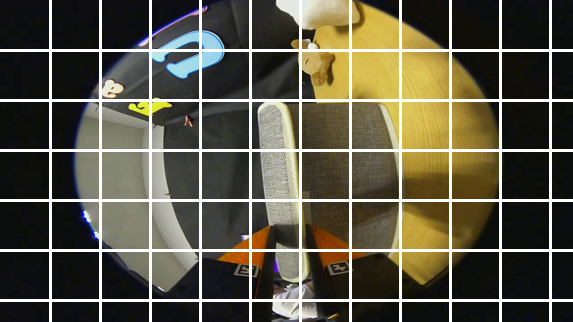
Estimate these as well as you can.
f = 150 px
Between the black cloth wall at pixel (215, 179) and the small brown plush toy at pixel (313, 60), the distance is 102.7 centimetres.
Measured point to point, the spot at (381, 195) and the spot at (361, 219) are 4.1 centimetres apart.
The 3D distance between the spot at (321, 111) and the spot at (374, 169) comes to 9.5 centimetres.
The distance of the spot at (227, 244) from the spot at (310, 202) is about 123.6 centimetres.
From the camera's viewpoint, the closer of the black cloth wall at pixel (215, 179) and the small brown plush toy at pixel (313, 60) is the small brown plush toy.
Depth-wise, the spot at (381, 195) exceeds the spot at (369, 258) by 8.6 centimetres.
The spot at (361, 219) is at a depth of 14.1 centimetres.
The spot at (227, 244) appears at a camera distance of 98.9 centimetres.
